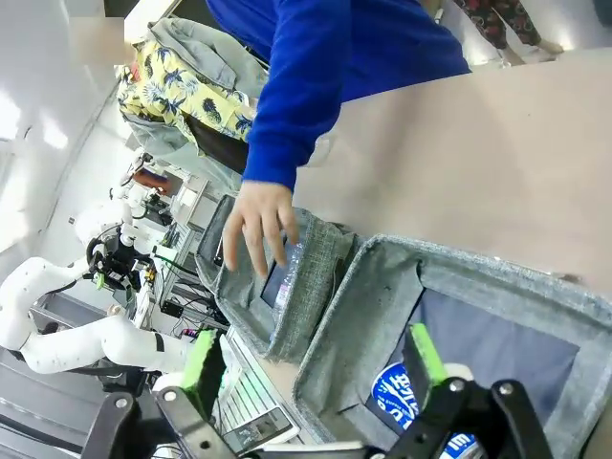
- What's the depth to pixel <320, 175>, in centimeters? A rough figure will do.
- Depth: 73cm.
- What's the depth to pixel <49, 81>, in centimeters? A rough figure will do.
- Depth: 303cm.
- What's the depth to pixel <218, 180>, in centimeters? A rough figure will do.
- Depth: 142cm.
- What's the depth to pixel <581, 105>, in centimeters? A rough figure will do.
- Depth: 28cm.
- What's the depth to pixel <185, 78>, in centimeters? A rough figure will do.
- Depth: 105cm.
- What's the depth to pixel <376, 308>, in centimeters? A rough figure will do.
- Depth: 41cm.
